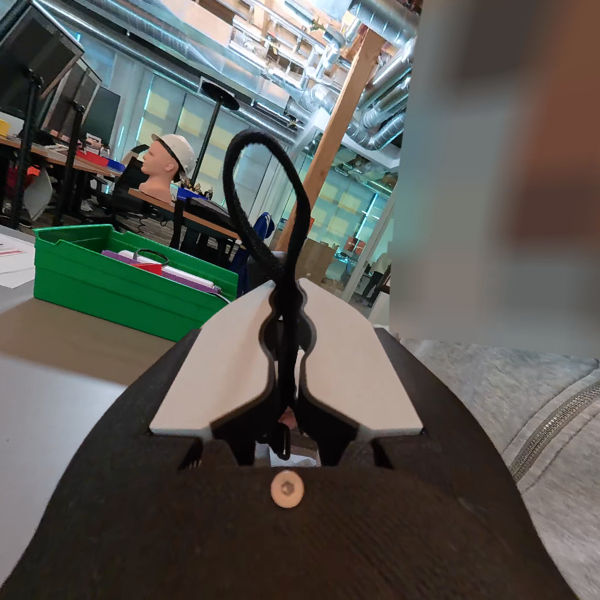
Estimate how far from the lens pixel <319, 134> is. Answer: 445.4 cm from the camera.
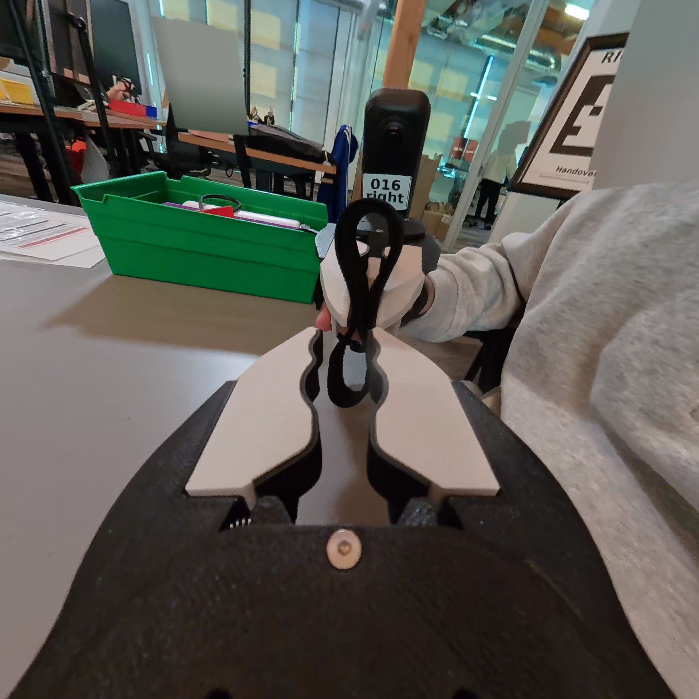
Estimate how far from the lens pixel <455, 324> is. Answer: 36.7 cm from the camera.
